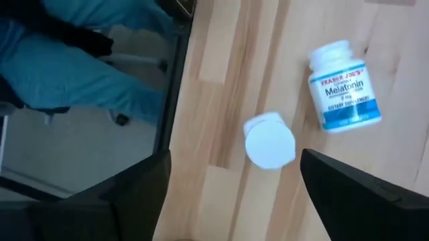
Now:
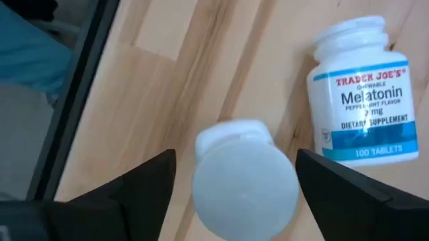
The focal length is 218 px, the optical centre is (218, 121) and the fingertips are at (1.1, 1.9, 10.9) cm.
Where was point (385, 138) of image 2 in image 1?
[356, 112]
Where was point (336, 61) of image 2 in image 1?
[321, 70]
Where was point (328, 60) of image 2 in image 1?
[317, 70]
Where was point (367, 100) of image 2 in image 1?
[341, 91]
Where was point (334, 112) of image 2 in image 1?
[322, 100]
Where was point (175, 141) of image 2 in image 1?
[230, 131]
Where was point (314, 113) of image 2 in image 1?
[314, 102]
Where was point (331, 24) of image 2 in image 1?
[318, 46]
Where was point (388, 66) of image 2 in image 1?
[352, 69]
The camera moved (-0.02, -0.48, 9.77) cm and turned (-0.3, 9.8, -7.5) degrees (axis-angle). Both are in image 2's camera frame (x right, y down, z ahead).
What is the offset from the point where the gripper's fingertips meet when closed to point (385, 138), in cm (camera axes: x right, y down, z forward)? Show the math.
Same point in image 1: (356, 112)
Lens distortion: small
Without the rotation = (356, 112) rotated by (0.3, -9.8, 7.5) degrees = (309, 126)
Parallax in x = 309 - 385 = -76 px
Pixels from centre = 309 - 218 = 91 px
Depth = (focal length * move right - pixels from centre * move ahead) / parallax = (218 * (-0.02) - 91 * 9.77) / (-76) = (-4.36 - 889.07) / (-76) = -893.43 / (-76) = 11.8 cm
Right of the camera = (x - centre x) * depth / focal length = (385 - 218) * 11.8 / 218 = 9.0 cm
Down from the camera = (y - centre y) * depth / focal length = (138 - 121) * 11.8 / 218 = 0.9 cm
From the fingertips = (right, down, depth) - fingertips = (9.0, 0.9, 11.8) - (1.1, 1.9, 10.9) = (7.9, -1.0, 0.9) cm
If I closed now, would that point be between the fingertips? no
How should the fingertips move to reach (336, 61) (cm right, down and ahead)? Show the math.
Same point in image 1: (321, 70)
Lens distortion: small
Without the rotation = (321, 70) rotated by (0.3, -9.8, 7.5) degrees = (284, 83)
Parallax in x = 284 - 336 = -52 px
Pixels from centre = 284 - 218 = 66 px
Depth = (focal length * move right - pixels from centre * move ahead) / parallax = (218 * (-0.02) - 66 * 9.77) / (-52) = (-4.36 - 644.82) / (-52) = -649.18 / (-52) = 12.5 cm
Right of the camera = (x - centre x) * depth / focal length = (336 - 218) * 12.5 / 218 = 6.8 cm
Down from the camera = (y - centre y) * depth / focal length = (61 - 121) * 12.5 / 218 = -3.4 cm
From the fingertips = (right, down, depth) - fingertips = (6.8, -3.4, 12.5) - (1.1, 1.9, 10.9) = (5.7, -5.3, 1.6) cm
If I closed now, would that point be between the fingertips? no
